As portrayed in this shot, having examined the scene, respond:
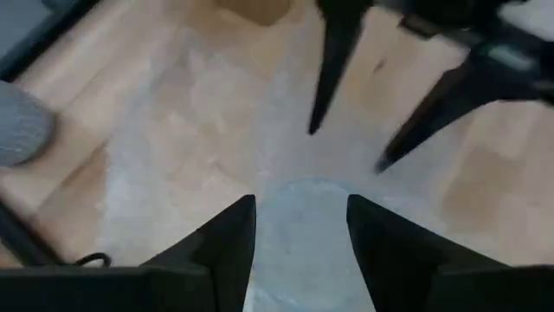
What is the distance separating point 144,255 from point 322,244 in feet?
0.593

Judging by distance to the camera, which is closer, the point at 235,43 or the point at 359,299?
the point at 359,299

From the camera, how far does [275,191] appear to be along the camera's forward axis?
29.8 cm

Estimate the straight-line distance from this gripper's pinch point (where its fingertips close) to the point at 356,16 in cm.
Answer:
10.2

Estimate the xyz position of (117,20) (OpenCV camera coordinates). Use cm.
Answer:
(-21.8, -18.6, 37.3)

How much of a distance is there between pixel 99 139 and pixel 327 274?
0.966 ft

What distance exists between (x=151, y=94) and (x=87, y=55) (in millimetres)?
112

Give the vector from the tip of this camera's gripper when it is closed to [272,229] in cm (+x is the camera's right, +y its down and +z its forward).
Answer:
(-1.7, 5.3, 17.7)

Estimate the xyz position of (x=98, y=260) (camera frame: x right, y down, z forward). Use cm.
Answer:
(-18.5, 10.4, 28.3)

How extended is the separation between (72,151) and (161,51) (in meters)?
0.160

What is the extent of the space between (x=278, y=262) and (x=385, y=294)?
21.1 centimetres

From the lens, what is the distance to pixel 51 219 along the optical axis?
11.75 inches

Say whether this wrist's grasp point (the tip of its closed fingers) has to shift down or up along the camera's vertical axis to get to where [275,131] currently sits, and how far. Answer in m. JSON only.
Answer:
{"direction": "up", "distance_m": 0.050}

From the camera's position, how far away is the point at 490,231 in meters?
0.277

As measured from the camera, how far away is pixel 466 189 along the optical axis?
11.44 inches

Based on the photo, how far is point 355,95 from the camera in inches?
12.89

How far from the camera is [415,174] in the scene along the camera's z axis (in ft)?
0.976

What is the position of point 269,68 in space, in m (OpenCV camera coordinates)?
(-0.012, -0.110, 0.342)

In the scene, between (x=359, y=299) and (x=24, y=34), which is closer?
(x=359, y=299)

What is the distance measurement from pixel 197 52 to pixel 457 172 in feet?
1.093

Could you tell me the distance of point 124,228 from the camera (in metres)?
0.293

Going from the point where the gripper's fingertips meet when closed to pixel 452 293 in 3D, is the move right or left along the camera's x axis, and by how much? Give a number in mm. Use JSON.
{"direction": "right", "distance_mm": 23}

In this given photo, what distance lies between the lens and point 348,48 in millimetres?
151

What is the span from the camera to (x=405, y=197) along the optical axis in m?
0.291

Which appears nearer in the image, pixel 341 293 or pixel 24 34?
pixel 341 293
